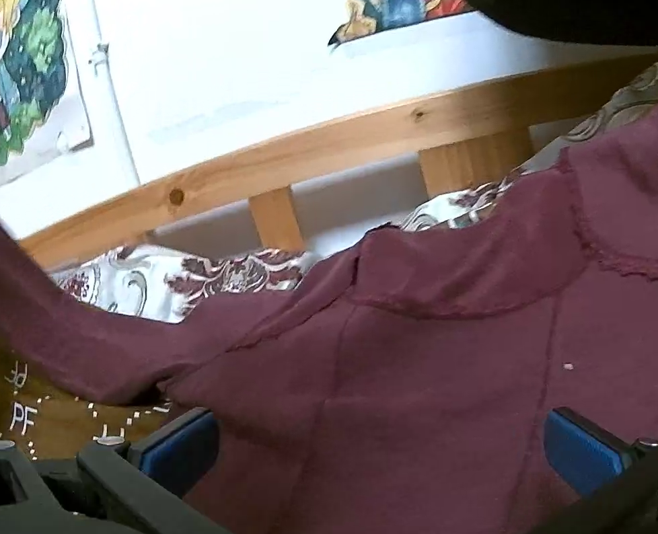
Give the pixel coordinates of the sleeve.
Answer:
(39, 317)

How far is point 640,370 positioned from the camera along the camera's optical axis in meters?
0.186

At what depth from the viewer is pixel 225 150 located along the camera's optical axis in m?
0.604

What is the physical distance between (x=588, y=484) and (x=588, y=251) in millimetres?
205

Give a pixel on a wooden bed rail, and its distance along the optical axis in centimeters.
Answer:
[308, 149], 52.2 centimeters

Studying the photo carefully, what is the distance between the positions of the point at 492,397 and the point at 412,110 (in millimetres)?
335

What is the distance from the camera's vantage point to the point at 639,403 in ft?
0.574

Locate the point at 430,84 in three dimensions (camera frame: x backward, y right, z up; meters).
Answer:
(-0.534, 0.110, 0.207)

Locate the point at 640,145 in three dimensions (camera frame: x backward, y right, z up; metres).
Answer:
(-0.247, 0.179, 0.074)

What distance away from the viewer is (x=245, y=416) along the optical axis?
0.301m

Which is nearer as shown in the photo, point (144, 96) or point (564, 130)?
point (564, 130)

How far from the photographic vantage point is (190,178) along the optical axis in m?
0.557

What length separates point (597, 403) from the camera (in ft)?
0.642

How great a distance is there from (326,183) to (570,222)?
0.298 meters

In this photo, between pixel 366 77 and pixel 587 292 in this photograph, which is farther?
pixel 366 77

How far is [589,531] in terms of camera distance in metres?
0.056

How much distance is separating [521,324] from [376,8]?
0.424m

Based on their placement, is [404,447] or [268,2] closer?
[404,447]

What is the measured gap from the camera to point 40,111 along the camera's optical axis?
634 mm
